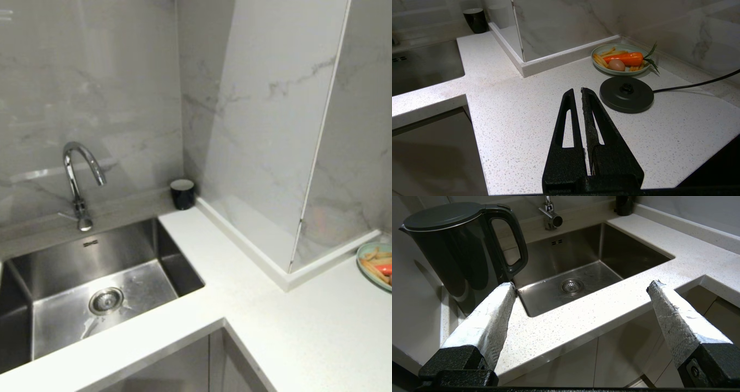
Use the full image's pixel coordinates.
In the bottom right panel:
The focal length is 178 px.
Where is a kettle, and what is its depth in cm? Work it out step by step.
Position in the image: (460, 250)
Opposite edges: (433, 268), (511, 209)
Span in pixels = √((511 − 433)² + (268 − 209)²) = 98 px
Actual span ≈ 18.1 cm
Depth = focal length × actual span / span in pixels = 178 × 18.1 / 98 = 32.9 cm
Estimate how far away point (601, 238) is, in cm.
87.6
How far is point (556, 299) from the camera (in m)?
0.770
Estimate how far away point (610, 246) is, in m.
0.845
